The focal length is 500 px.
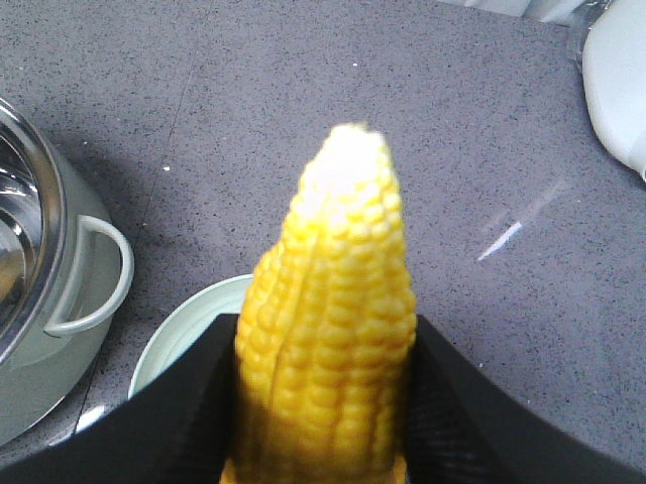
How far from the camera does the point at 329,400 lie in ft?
0.30

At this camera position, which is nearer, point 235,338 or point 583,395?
point 235,338

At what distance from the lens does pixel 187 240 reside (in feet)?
1.42

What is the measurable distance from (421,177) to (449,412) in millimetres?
414

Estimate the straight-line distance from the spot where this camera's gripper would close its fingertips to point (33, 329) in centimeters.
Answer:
24.0

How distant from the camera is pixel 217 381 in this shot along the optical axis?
0.09 metres

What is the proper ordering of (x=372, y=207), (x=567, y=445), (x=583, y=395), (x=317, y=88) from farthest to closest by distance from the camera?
1. (x=317, y=88)
2. (x=583, y=395)
3. (x=372, y=207)
4. (x=567, y=445)

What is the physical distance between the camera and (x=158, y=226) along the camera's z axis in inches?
17.04

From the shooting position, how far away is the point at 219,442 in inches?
3.61

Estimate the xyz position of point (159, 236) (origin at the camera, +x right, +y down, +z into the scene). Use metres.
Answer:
(-0.139, 0.008, 0.430)

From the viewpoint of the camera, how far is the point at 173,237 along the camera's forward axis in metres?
0.43

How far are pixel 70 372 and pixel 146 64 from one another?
0.30 metres

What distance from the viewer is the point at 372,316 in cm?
9.2

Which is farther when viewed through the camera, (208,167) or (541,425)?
(208,167)

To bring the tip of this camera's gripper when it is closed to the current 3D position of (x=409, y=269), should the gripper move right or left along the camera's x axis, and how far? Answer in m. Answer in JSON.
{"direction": "right", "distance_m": 0.078}

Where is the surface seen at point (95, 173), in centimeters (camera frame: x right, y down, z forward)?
(-20.1, -4.8, 44.7)

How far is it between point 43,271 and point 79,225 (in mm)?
34

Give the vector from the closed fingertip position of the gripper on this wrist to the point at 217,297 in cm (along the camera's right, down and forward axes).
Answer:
(-8.5, 2.8, 28.9)

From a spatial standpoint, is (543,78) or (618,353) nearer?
(618,353)

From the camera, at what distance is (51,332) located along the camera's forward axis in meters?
0.29

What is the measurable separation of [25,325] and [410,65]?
0.43m

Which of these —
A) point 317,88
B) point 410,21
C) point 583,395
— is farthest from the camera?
point 410,21

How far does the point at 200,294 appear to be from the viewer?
40.4 cm

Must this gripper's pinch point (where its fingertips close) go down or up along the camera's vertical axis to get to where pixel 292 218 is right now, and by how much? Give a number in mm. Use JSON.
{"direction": "up", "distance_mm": 32}

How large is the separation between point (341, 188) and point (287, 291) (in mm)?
22

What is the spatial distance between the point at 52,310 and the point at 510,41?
523 millimetres

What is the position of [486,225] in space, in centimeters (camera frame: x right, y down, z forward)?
(15.2, -0.2, 46.2)
